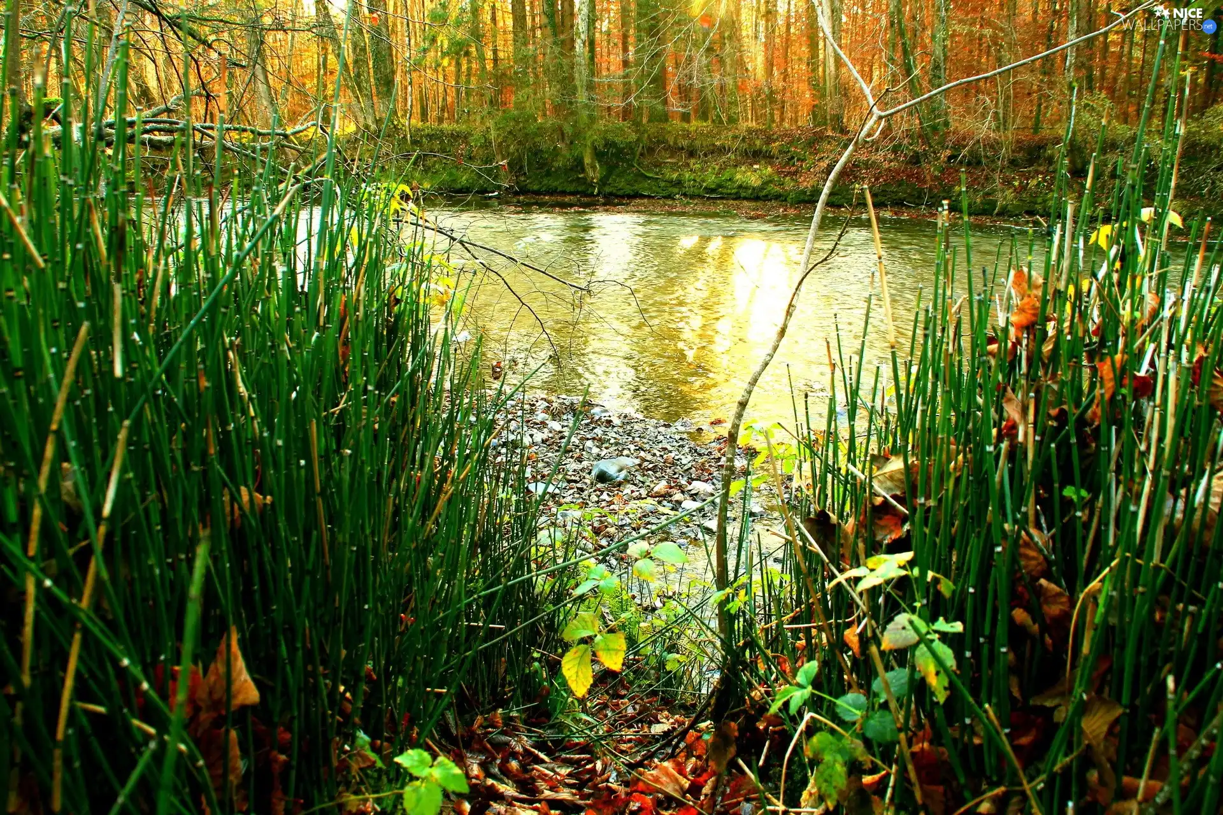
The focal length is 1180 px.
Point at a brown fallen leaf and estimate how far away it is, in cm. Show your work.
Position in the image: (224, 687)
Edge pixels: (206, 726), (236, 628)
Apparent size = √((236 - 206)² + (726 - 628)²) = 102 px
Real size ≈ 10.0 cm
Distance = focal length · real size / apparent size = 1180 · 10.0 / 102 = 115.7 cm
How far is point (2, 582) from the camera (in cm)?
111.4
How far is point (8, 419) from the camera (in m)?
1.083
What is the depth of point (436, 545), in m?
1.417
